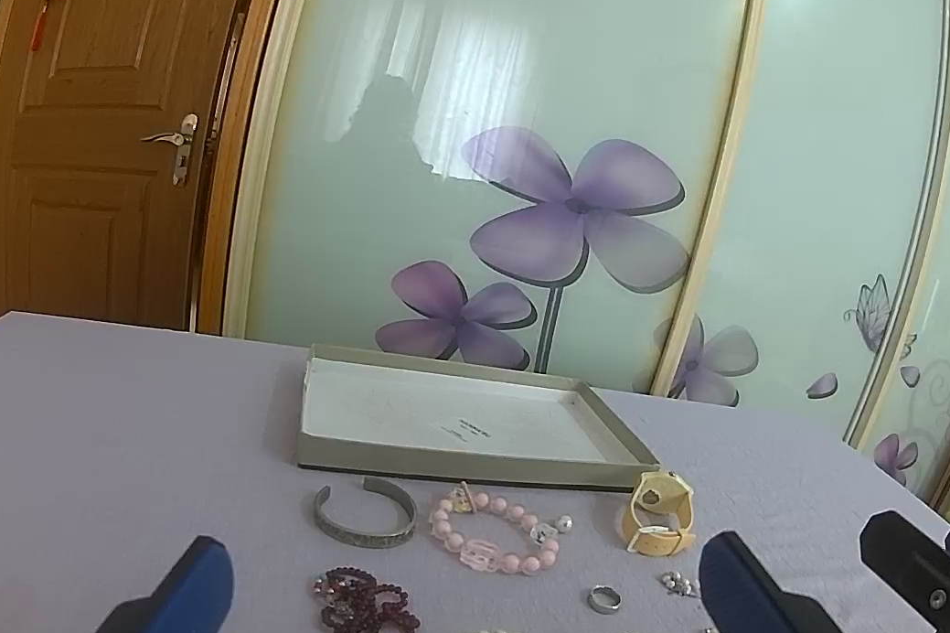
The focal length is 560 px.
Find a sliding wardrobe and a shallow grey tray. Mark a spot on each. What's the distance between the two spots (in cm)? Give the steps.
Sliding wardrobe: pixel (564, 109), depth ≈ 86.7 cm
Shallow grey tray: pixel (326, 461), depth ≈ 38.9 cm
Difference across the image ≈ 58.7 cm
Depth difference = 86.7 − 38.9 = 47.8 cm
Distance = √(difference across the image² + depth difference²) = √(58.7² + 47.8²) = 75.7 cm
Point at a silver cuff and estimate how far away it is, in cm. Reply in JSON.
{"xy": [365, 519], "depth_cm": 35.4}
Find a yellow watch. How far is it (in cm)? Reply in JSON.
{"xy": [657, 511], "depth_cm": 43.6}
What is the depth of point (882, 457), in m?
1.45
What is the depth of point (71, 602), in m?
0.22
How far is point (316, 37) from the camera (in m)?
0.74
